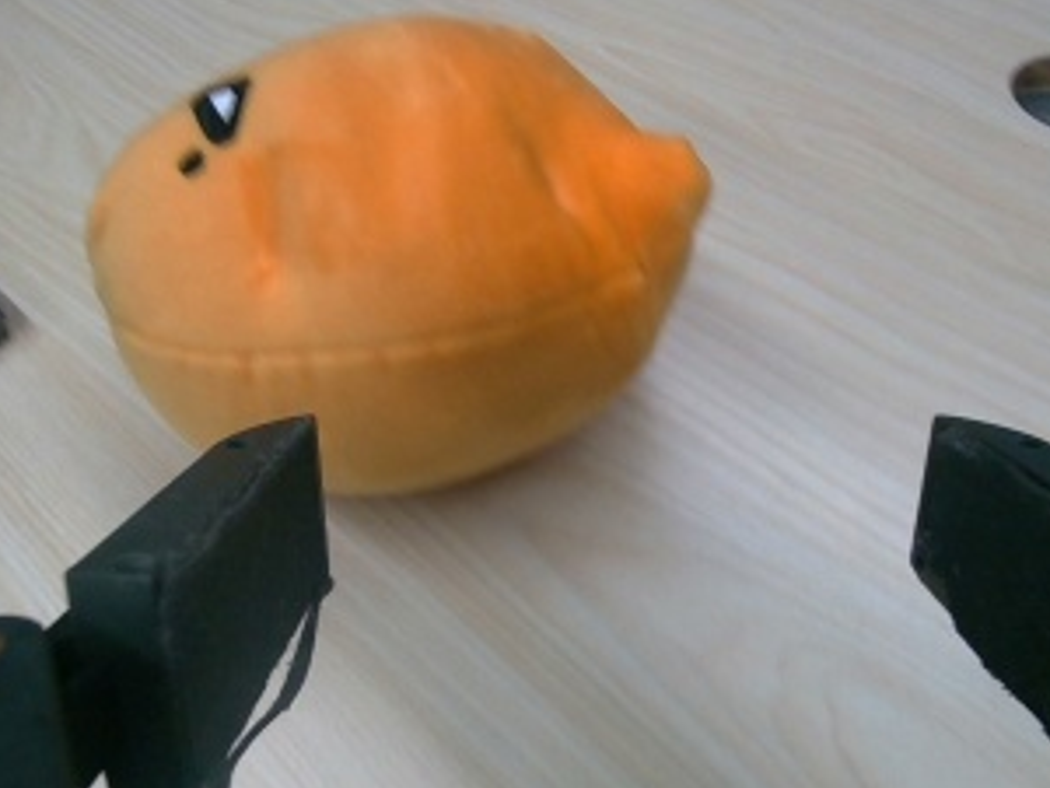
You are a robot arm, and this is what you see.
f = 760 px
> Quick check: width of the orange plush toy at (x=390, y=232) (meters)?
0.123m.
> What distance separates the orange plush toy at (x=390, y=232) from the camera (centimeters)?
14.6cm.
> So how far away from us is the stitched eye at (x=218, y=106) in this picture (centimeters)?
16.0cm.
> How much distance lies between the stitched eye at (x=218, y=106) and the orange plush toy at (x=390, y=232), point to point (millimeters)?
52mm.
